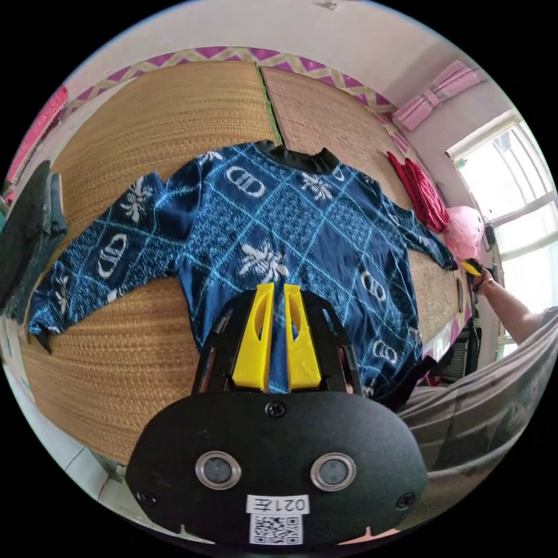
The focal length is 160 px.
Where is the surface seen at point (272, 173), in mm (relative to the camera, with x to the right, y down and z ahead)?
(-18, -222, 289)

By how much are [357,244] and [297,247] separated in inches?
5.96

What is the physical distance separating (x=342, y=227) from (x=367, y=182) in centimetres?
22.2

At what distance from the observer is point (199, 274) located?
8.21 inches

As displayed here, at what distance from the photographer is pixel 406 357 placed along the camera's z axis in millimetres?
303

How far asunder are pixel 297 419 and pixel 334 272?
272 mm

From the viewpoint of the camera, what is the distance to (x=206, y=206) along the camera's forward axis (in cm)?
22.9

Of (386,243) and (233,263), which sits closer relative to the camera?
(233,263)

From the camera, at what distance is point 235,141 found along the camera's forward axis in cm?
28.1

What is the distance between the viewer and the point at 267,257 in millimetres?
250

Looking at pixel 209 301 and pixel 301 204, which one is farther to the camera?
pixel 301 204

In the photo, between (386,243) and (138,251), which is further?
(386,243)

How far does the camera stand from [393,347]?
12.09 inches

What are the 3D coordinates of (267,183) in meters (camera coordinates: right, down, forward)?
(-0.025, -0.189, 0.278)

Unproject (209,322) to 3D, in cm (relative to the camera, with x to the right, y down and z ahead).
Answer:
(-9.4, 5.2, 19.9)

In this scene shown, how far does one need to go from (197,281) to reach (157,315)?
8.2 cm

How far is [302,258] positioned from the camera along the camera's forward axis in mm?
275

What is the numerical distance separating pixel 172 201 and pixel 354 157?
0.56 meters

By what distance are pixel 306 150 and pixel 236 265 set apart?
1.230ft

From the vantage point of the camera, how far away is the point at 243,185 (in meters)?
0.26

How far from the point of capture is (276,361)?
0.23 metres
